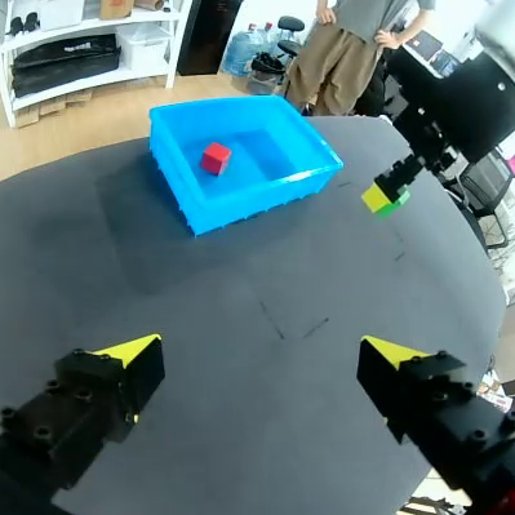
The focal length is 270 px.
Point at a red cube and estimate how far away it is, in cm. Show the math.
Location: (216, 158)
Edge pixels: (210, 174), (220, 143)
Size in the image = √((220 - 210)² + (174 - 143)²) = 33 px
Actual size ≈ 4.4 cm
Depth = focal length × actual size / size in the image = 270 × 4.4 / 33 = 36.0 cm
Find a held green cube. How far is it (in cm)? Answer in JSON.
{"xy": [383, 209], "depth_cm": 24.2}
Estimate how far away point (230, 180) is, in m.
0.366
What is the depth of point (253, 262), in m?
0.322
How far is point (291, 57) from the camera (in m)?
1.926
